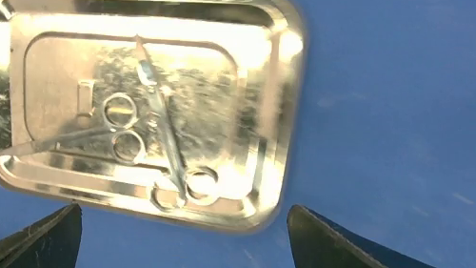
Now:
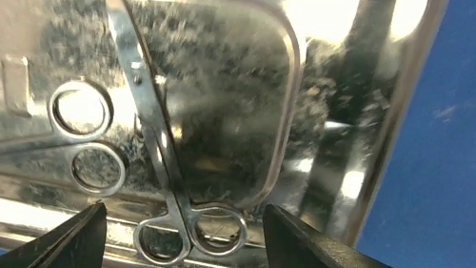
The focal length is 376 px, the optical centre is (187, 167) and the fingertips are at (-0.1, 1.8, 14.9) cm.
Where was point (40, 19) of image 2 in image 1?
[100, 60]
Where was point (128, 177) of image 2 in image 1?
[146, 152]
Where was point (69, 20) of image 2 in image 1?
[116, 60]
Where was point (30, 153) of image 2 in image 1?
[89, 138]
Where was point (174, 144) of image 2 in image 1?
[173, 130]
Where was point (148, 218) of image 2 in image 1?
[158, 180]
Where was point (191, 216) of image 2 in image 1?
[184, 177]
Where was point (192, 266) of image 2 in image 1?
[187, 213]
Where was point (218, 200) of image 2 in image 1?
[200, 165]
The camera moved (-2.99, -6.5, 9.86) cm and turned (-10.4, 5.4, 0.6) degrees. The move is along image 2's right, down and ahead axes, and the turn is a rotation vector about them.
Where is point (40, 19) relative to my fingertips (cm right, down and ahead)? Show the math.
In image 1: (100, 60)
Lens distortion: small
With the camera's turn undone = (100, 60) rotated by (10.4, -5.4, -0.6) degrees = (52, -22)
Disparity in y = -22 - 19 = -41 px
Pixels from centre = -22 - 167 = -189 px
Depth = (focal length * move down - pixels from centre * move ahead) / disparity = (376 * (-6.5) - (-189) * 9.86) / (-41) = (-2444 - (-1863.54)) / (-41) = -580.46 / (-41) = 14.2 cm
Right of the camera = (x - centre x) * depth / focal length = (40 - 187) * 14.2 / 376 = -5.6 cm
Down from the camera = (y - centre y) * depth / focal length = (19 - 167) * 14.2 / 376 = -5.6 cm
Offset = (right, down, depth) - fingertips = (-5.6, -5.6, 14.2) - (-0.1, 1.8, 14.9) = (-5.5, -7.4, -0.7) cm
Would the fingertips close on that exact spot? no
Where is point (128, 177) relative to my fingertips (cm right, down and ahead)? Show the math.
In image 1: (146, 152)
Lens distortion: small
With the camera's turn undone = (146, 152) rotated by (10.4, -5.4, -0.6) degrees = (108, 82)
Disparity in y = 82 - 177 = -95 px
Pixels from centre = 82 - 167 = -85 px
Depth = (focal length * move down - pixels from centre * move ahead) / disparity = (376 * (-6.5) - (-85) * 9.86) / (-95) = (-2444 - (-838.1)) / (-95) = -1605.9 / (-95) = 16.9 cm
Right of the camera = (x - centre x) * depth / focal length = (128 - 187) * 16.9 / 376 = -2.7 cm
Down from the camera = (y - centre y) * depth / focal length = (177 - 167) * 16.9 / 376 = 0.4 cm
Offset = (right, down, depth) - fingertips = (-2.7, 0.4, 16.9) - (-0.1, 1.8, 14.9) = (-2.6, -1.4, 2.0) cm
Would the fingertips close on that exact spot? no
